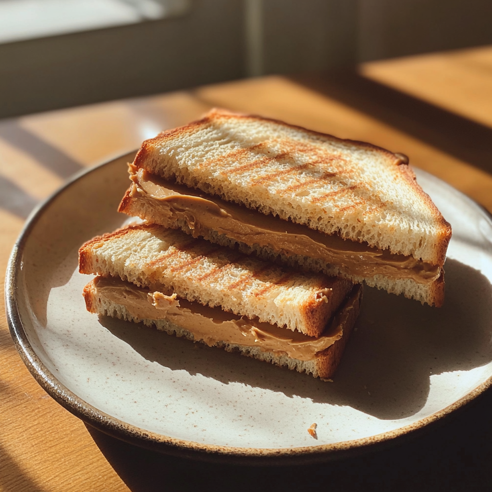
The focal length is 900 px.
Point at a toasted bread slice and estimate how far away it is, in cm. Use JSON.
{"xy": [278, 238], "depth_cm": 33.5}
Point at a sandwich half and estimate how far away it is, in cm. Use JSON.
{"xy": [293, 201], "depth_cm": 33.1}
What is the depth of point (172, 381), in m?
0.305
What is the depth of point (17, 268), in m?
0.336
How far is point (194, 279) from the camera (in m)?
0.321
